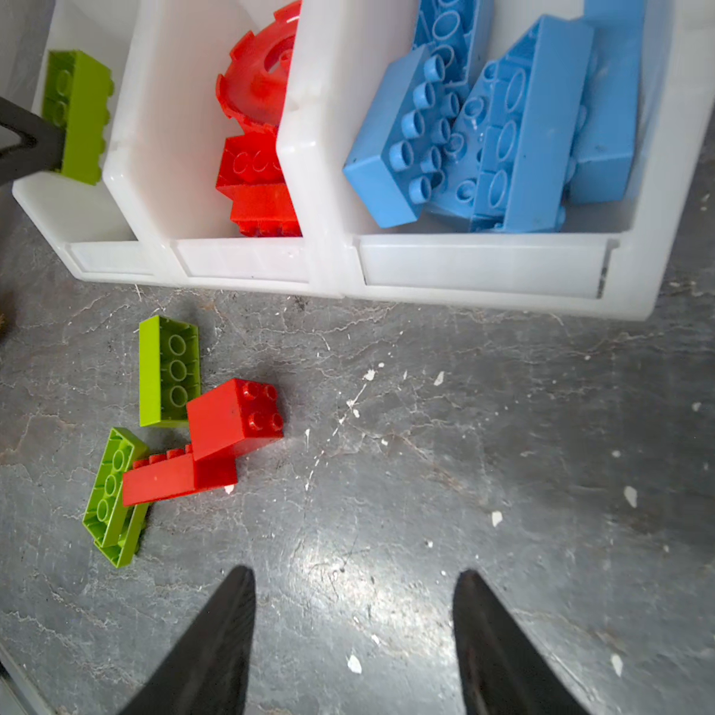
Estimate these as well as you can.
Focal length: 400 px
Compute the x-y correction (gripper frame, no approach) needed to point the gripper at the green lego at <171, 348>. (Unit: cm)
12.7 centimetres to the left, 2.4 centimetres down.
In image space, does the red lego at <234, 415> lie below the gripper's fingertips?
No.
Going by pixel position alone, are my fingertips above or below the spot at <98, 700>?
Above.
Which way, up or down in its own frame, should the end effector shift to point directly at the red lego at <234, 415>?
Down.
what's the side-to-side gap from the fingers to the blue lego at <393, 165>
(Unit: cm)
1.0 centimetres to the right.
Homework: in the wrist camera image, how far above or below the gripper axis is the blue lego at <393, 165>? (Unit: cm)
8.1 centimetres up.
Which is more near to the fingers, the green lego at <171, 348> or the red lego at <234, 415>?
The red lego.
